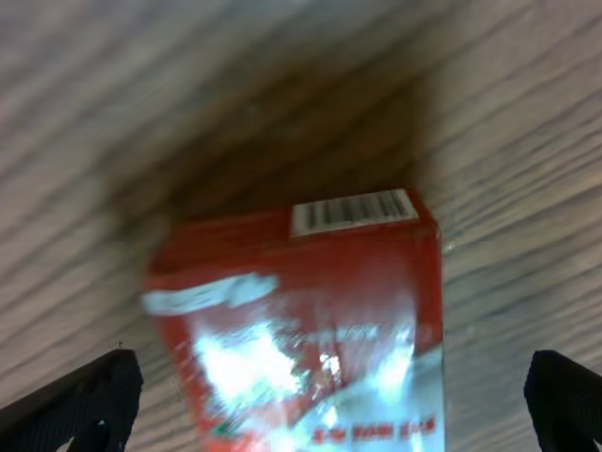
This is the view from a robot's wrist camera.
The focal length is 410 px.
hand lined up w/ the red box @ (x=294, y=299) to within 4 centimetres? Yes
